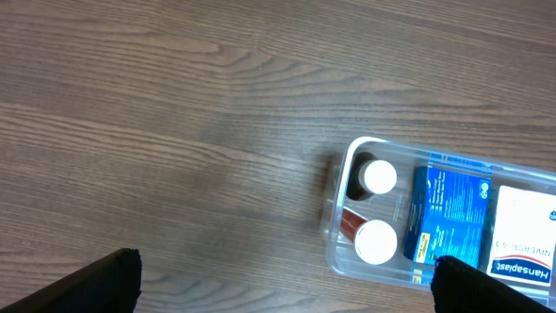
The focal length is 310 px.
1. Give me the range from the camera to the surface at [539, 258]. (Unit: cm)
about 34 centimetres
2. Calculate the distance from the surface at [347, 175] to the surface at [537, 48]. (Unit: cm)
about 35 centimetres
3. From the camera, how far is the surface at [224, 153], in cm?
about 37 centimetres
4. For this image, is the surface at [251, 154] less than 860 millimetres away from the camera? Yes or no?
yes
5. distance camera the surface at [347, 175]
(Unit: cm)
about 28 centimetres
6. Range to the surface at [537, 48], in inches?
about 16 inches
